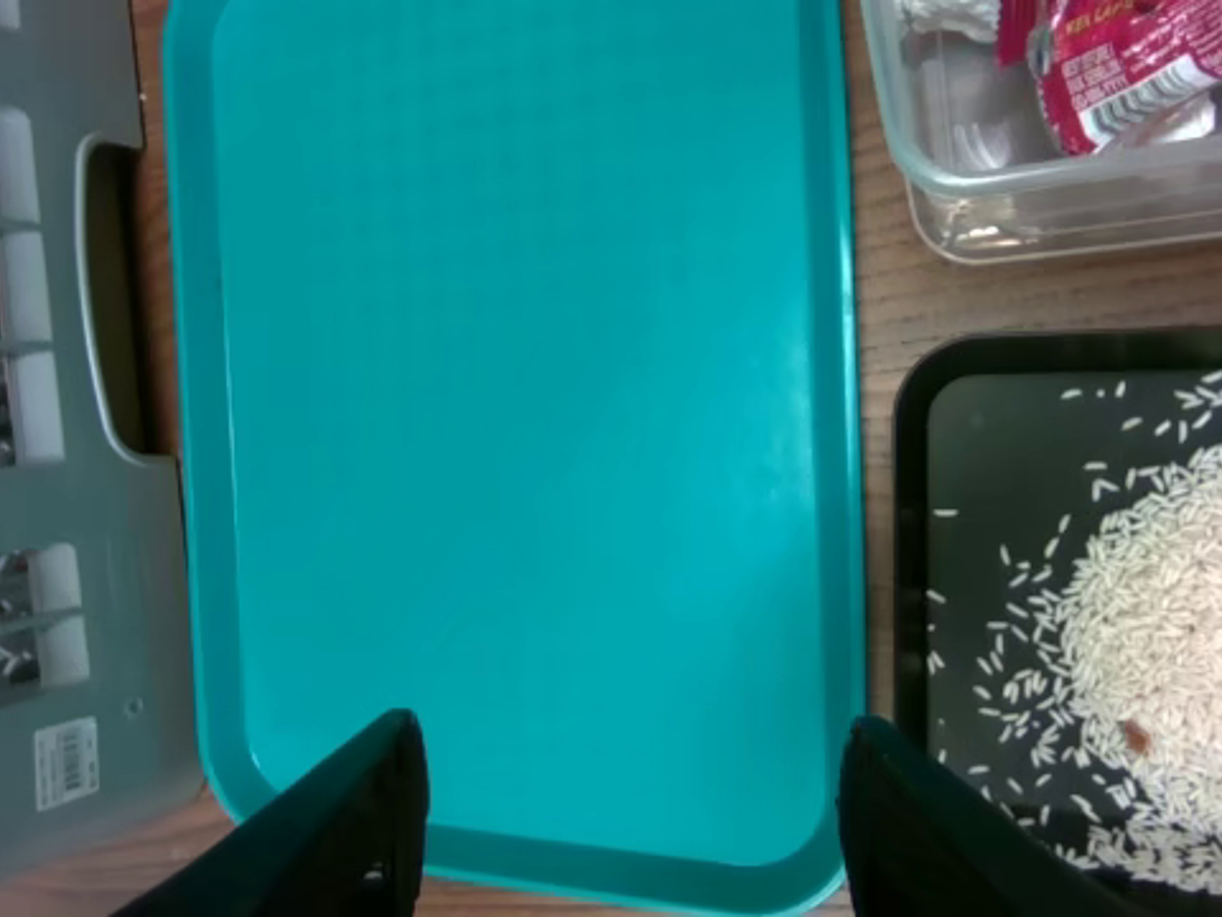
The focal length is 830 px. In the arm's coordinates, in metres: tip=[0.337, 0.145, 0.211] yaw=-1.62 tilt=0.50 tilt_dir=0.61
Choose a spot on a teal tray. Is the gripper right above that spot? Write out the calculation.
Teal tray: at (515, 199)
Where the gripper would land: (820, 528)
Offset right in the image ≈ -0.123 m
Offset up in the image ≈ 0.128 m
Image right, in the arm's axes = (cos(yaw), sin(yaw)) = (cos(-1.62), sin(-1.62)) = (-0.049, -0.999)
Image up, in the arm's axes = (-sin(yaw), cos(yaw)) = (0.999, -0.049)
Move = offset right * image right + offset up * image up = -0.123 * (-0.049, -0.999) + 0.128 * (0.999, -0.049) = (0.134, 0.117) m
Goal = tip + move = (0.337, 0.145) + (0.134, 0.117) = (0.471, 0.262) m
Distance to move = sqrt(0.134^2 + 0.117^2) = 0.178 m
Lined up (within 0.02 m)? 0.178 >= 0.02, so no
